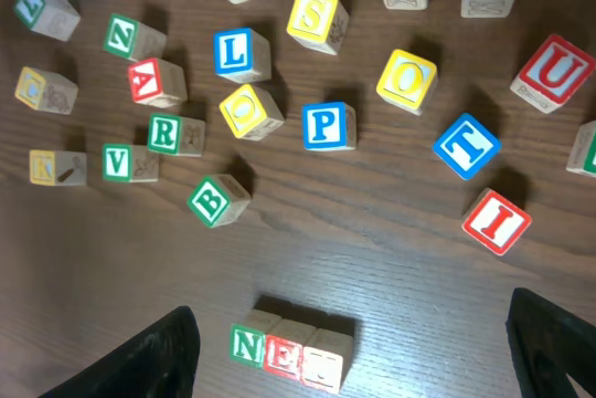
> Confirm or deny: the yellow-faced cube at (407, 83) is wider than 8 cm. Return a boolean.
False
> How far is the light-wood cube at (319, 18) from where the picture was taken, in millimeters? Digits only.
235
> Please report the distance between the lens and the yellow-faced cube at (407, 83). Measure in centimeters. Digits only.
22.2
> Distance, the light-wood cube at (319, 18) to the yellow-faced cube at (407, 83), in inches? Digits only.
2.9
